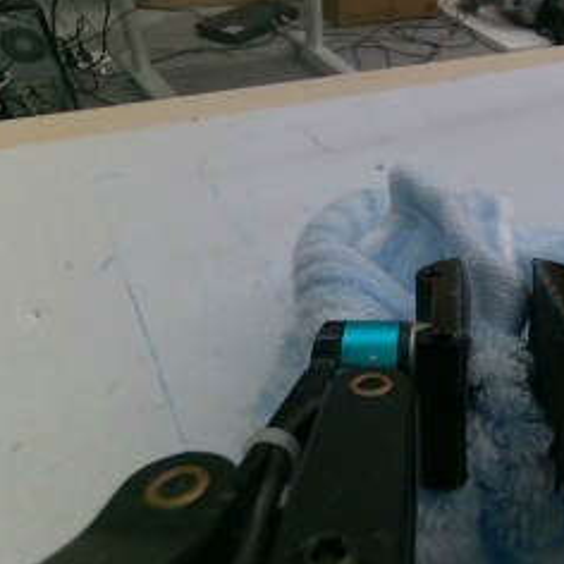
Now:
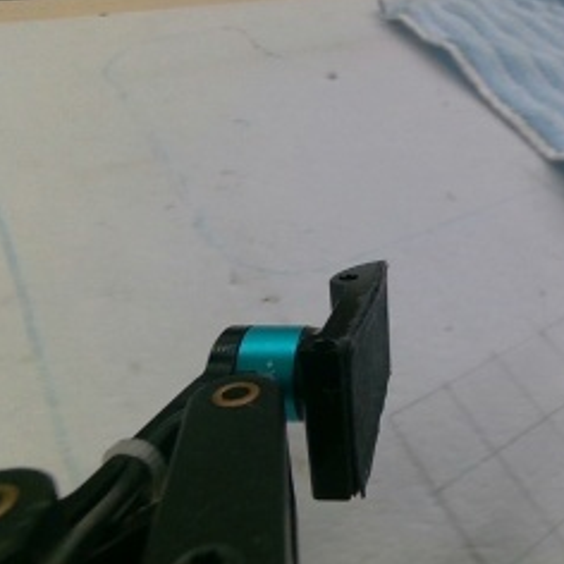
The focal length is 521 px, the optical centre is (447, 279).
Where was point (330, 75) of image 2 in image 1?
[378, 166]
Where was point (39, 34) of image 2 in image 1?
[147, 140]
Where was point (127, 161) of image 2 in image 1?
[223, 246]
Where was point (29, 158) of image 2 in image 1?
[149, 245]
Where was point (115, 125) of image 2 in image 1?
[211, 215]
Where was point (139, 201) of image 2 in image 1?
[234, 280]
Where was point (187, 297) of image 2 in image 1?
[276, 358]
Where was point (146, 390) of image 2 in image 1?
[251, 432]
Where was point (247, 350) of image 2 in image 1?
on the gripper
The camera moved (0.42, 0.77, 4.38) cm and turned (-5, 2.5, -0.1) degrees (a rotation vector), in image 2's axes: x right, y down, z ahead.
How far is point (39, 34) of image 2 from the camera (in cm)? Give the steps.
In image 1: (147, 140)
Lens distortion: small
Corrected for the turn = (147, 140) rotated by (5, -2.5, 0.1) degrees = (107, 85)
Disparity in x = 107 - 39 = 68 px
Pixels from centre = 107 - 447 = -340 px
Depth = (focal length × move right - pixels from centre × move ahead) / disparity = (521 × 0.42 - (-340) × 4.38) / 68 = (218.82 - (-1489.2)) / 68 = 1708.02 / 68 = 25.1 cm
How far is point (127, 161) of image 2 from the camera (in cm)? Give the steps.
In image 1: (223, 246)
Lens distortion: small
Corrected for the turn = (223, 246) rotated by (5, -2.5, 0.1) degrees = (193, 198)
Disparity in x = 193 - 127 = 66 px
Pixels from centre = 193 - 447 = -254 px
Depth = (focal length × move right - pixels from centre × move ahead) / disparity = (521 × 0.42 - (-254) × 4.38) / 66 = (218.82 - (-1112.52)) / 66 = 1331.34 / 66 = 20.2 cm
